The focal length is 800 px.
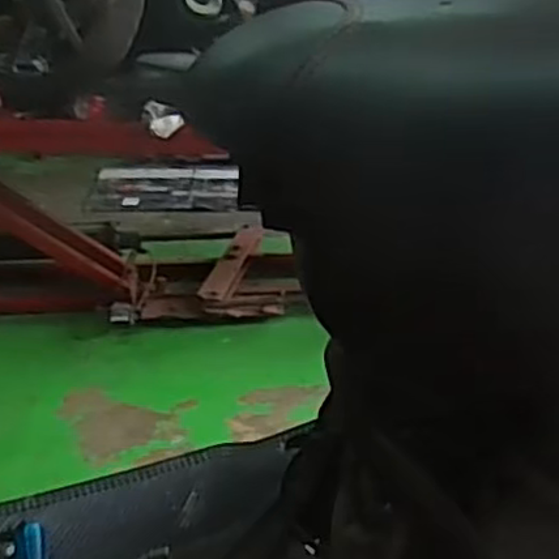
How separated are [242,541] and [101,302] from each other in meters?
1.479

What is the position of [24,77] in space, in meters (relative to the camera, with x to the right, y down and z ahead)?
(-0.552, -0.436, 1.950)

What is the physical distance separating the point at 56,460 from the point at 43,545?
84.5cm

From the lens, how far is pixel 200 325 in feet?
6.458

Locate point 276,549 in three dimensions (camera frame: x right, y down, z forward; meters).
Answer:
(-0.002, 0.226, 0.660)

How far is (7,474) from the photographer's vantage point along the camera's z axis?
1.458 metres

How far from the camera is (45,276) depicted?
7.331ft

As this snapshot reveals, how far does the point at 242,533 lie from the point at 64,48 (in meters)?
1.505

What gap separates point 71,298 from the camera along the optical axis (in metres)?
2.101

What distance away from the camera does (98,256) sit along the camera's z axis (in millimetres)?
2121

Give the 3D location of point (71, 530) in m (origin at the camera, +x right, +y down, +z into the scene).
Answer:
(-0.176, 0.217, 0.703)

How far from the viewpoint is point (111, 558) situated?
26.27 inches

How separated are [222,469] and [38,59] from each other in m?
1.428

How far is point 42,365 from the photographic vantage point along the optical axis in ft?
6.128

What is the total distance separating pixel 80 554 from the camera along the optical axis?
26.55 inches

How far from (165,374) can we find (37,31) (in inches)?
31.33

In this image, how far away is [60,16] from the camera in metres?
1.885
